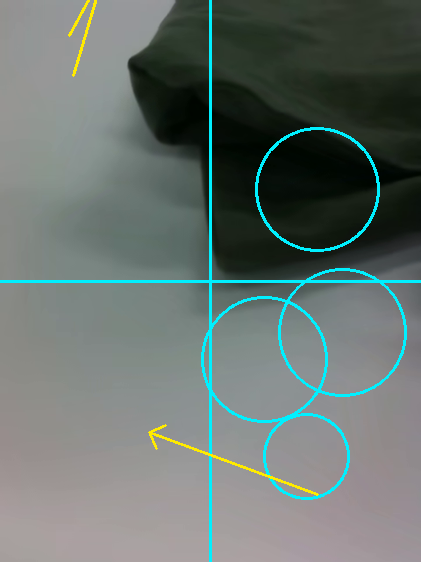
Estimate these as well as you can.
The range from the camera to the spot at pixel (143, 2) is 13.3 inches.
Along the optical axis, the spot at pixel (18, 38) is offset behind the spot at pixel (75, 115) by 2.3 inches.
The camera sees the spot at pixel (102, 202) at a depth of 8.5 inches.
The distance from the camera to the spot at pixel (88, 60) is 11.6 inches.
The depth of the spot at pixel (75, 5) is 13.4 inches.
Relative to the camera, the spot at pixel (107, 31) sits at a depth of 12.5 inches.
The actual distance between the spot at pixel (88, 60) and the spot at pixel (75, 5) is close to 2.8 inches.
